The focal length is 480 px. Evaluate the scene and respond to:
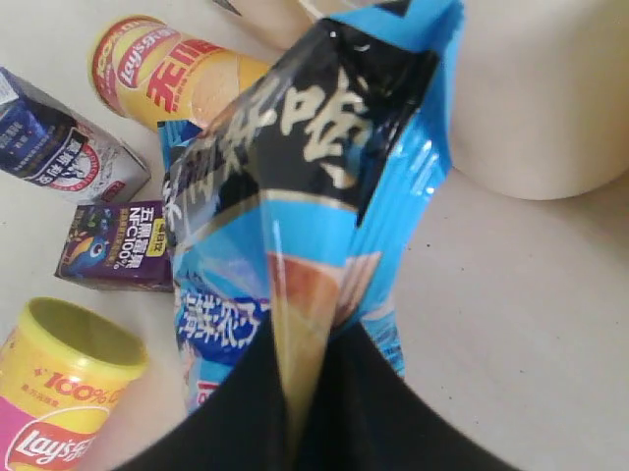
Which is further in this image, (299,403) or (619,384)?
(619,384)

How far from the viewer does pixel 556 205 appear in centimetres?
22.3

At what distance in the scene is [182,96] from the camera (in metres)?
0.26

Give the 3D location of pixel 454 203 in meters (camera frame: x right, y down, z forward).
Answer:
(0.071, -0.006, 0.245)

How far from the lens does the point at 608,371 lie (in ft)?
0.62

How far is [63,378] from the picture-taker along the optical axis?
226 millimetres

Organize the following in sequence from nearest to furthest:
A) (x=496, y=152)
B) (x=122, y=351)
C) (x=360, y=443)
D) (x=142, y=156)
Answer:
(x=360, y=443) → (x=496, y=152) → (x=122, y=351) → (x=142, y=156)

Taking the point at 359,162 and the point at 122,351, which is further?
the point at 122,351

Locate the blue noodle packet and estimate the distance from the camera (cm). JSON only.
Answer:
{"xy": [306, 187], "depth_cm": 7.9}

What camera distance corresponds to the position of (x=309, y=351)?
82mm

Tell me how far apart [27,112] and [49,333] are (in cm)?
13.0

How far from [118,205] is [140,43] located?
100 millimetres

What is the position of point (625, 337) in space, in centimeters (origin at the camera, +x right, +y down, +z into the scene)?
(12.3, 4.8, 19.2)

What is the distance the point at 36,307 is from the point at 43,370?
3.8 cm

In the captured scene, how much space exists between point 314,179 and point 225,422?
0.04 metres

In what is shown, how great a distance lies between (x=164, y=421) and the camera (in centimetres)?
26.6

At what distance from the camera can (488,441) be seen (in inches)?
7.81

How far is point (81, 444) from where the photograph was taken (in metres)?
0.24
